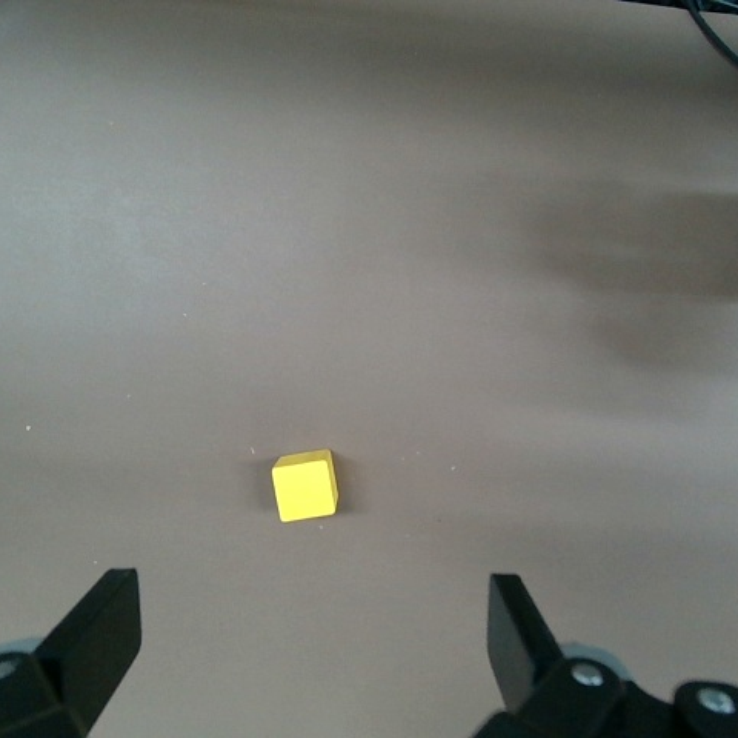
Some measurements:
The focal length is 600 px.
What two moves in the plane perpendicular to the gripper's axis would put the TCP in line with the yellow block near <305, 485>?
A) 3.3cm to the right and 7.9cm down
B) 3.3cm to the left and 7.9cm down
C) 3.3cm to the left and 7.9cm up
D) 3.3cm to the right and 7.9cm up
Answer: B
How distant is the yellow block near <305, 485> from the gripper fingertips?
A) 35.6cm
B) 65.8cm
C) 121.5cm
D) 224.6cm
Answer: A
